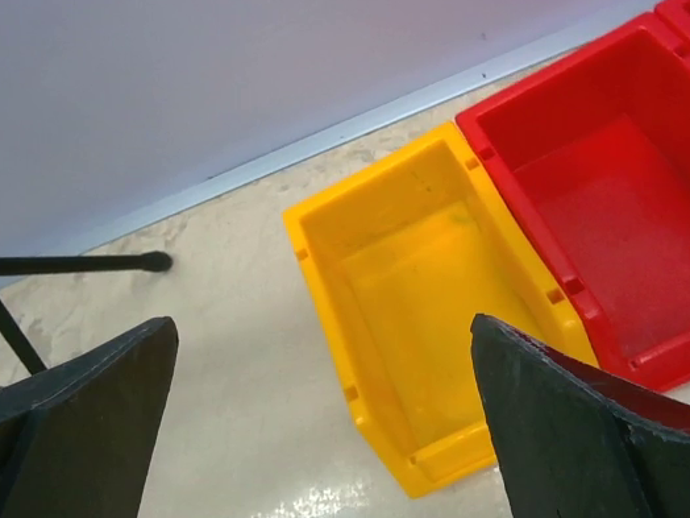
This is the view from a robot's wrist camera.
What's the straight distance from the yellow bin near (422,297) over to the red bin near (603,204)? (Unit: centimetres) 13.1 cm
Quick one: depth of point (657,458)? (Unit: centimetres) 6.7 cm
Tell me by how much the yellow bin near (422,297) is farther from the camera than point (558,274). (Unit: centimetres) 10.7 cm
